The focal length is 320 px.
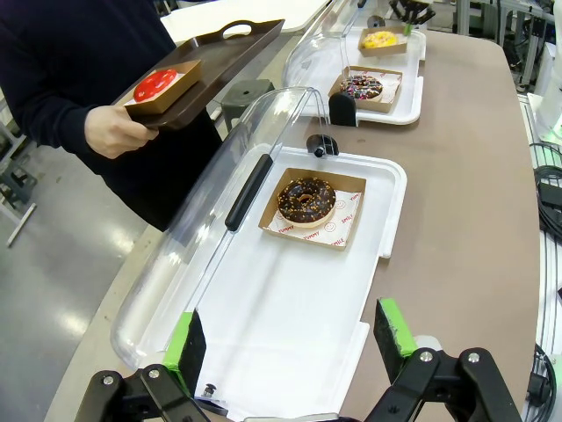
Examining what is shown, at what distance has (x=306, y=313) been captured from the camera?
0.421 meters

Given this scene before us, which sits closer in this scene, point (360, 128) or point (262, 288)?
point (262, 288)

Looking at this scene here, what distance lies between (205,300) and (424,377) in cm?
42.7

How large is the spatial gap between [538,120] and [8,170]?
3768 mm

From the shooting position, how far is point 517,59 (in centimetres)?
168.4

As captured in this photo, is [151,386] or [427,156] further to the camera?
[427,156]

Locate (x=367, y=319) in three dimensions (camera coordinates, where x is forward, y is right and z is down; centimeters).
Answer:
(40.4, 11.8, 14.1)

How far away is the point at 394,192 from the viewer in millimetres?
481

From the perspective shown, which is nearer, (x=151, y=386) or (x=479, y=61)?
(x=151, y=386)

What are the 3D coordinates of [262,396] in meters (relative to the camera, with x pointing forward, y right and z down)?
(0.363, -0.023, 0.234)

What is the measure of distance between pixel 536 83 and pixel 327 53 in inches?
80.90

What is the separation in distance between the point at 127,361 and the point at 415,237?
42.0 centimetres

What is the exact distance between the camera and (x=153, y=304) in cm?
29.9

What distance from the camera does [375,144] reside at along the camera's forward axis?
57.9 cm

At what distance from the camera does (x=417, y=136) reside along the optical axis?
0.569 m

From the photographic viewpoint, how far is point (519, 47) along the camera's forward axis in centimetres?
172.9

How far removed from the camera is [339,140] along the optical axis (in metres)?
0.607

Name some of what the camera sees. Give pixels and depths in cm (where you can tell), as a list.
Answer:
- chocolate donut (306, 199): 49.8 cm
- red donut (156, 83)
